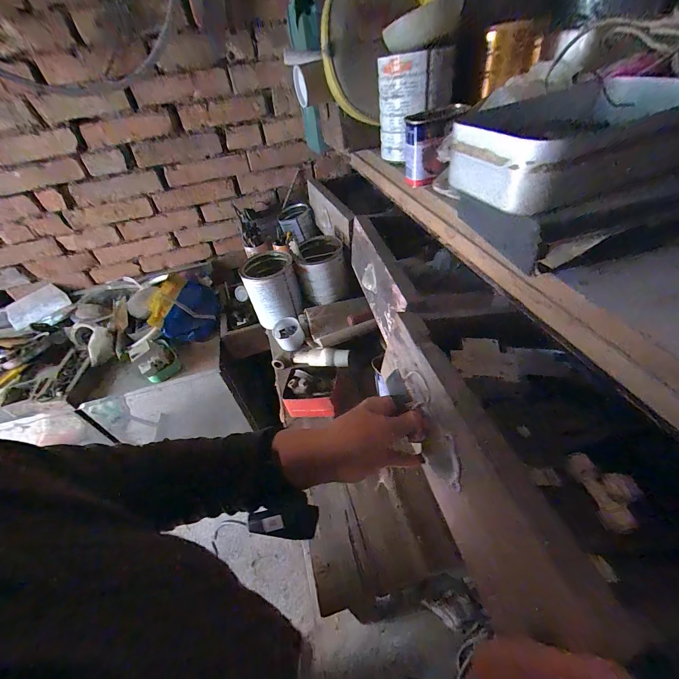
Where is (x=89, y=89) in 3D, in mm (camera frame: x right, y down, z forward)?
(-562, -562, 702)

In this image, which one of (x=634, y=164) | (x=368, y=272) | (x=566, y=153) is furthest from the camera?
(x=368, y=272)

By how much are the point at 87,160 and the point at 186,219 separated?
0.843 feet

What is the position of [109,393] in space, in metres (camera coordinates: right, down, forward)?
(-0.601, 0.142, 0.816)

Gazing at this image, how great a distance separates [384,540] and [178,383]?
67.4 cm

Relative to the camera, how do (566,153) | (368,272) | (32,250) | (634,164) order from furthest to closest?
(32,250)
(368,272)
(634,164)
(566,153)

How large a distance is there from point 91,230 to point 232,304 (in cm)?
44.6

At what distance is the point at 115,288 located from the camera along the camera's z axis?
3.368 feet

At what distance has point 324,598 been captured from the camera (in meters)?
0.418

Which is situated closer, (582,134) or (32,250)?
(582,134)

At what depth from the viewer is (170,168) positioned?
0.892 metres

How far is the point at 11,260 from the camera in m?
0.910

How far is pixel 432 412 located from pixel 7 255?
124.2cm

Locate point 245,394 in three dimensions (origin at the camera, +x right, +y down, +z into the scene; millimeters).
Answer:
(-315, 186, 1049)

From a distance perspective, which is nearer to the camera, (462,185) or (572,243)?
(572,243)

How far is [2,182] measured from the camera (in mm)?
791

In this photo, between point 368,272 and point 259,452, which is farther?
point 368,272

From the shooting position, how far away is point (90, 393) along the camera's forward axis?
2.664 feet

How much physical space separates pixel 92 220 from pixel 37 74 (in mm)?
326

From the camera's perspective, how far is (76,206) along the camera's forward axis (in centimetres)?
87.8

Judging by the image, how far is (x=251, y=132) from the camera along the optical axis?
86.0 centimetres

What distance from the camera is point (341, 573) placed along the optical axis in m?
0.437

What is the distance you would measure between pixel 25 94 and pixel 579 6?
1.122 metres
